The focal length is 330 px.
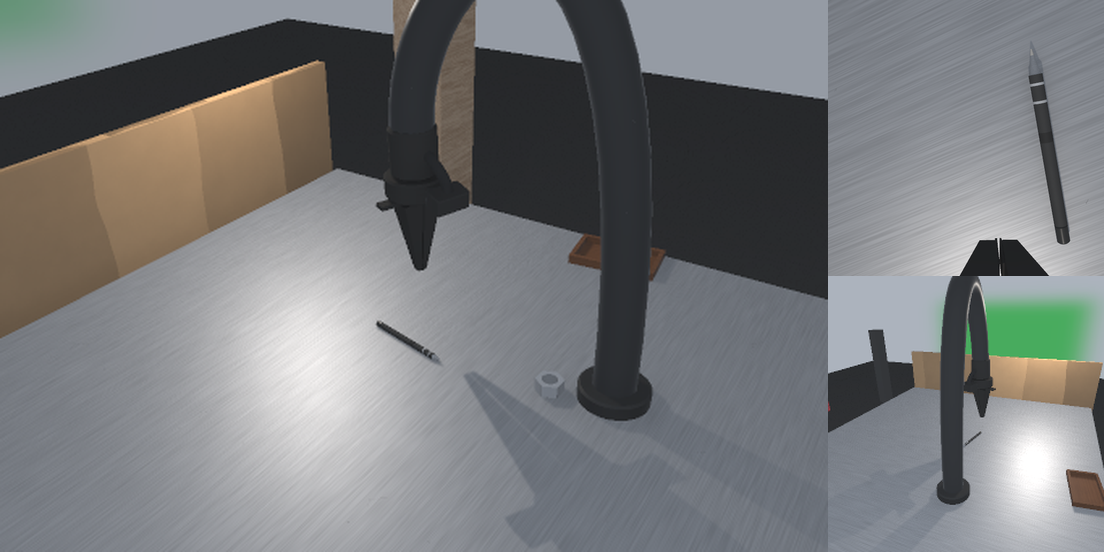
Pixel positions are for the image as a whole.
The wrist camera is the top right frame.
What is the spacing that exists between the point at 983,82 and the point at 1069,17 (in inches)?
2.58

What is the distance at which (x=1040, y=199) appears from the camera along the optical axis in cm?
21.8

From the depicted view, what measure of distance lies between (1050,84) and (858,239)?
0.561ft

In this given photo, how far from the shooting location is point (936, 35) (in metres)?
0.21

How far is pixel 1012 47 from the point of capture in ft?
0.67

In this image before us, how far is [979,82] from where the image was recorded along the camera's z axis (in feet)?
0.69

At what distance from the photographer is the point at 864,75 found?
8.48 inches

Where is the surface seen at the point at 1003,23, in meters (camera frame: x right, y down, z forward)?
(0.024, -0.071, 0.202)

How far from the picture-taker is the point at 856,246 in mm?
237

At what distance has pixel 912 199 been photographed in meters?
0.23

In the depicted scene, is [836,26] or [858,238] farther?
[858,238]

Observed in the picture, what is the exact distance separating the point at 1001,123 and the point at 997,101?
0.01 metres

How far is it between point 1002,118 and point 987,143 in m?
0.02

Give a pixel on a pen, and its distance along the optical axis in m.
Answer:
[1048,150], 0.204 m

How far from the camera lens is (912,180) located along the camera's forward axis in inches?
8.84

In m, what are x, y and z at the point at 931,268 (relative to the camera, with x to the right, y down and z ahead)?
(-0.025, 0.094, 0.235)

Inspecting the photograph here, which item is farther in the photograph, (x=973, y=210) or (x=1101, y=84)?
(x=973, y=210)
